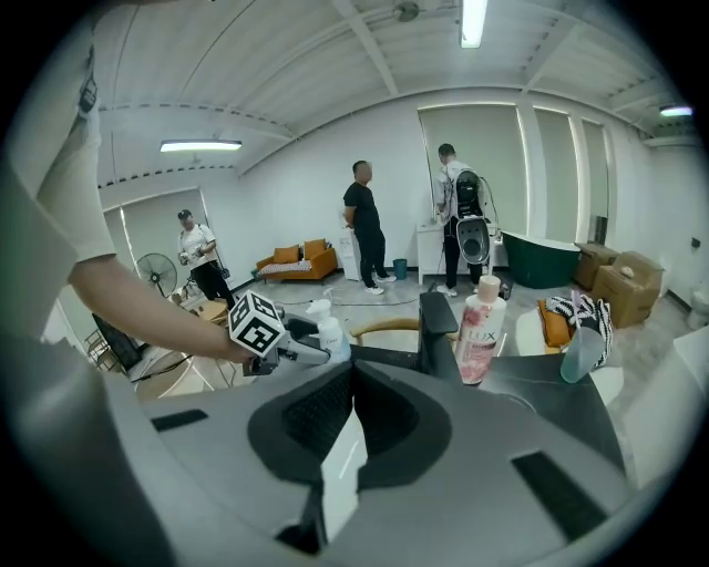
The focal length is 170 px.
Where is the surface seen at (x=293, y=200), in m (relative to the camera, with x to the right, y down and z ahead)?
(-1.185, -1.525, 2.903)

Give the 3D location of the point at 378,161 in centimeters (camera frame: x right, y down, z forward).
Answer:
(33.7, -176.4, 214.3)

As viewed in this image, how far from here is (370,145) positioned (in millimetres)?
2073

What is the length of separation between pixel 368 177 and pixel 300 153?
5.697ft

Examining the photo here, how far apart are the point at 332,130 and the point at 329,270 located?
2.352 meters

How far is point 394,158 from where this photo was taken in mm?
2054

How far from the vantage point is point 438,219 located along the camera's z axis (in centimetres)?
207.0

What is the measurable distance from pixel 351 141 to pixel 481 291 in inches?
114.04

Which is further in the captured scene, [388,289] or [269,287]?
[269,287]

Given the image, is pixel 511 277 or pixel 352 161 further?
pixel 352 161

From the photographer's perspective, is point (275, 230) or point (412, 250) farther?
point (275, 230)

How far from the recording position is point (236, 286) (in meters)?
3.363

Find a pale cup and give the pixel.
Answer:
(577, 348)

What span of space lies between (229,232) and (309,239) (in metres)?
1.923

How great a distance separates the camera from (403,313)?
168.7 cm

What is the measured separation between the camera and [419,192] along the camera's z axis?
2146 millimetres

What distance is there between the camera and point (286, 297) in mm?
2541

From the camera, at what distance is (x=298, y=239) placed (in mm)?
3219

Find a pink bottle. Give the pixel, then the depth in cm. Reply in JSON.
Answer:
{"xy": [479, 331], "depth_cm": 21.0}
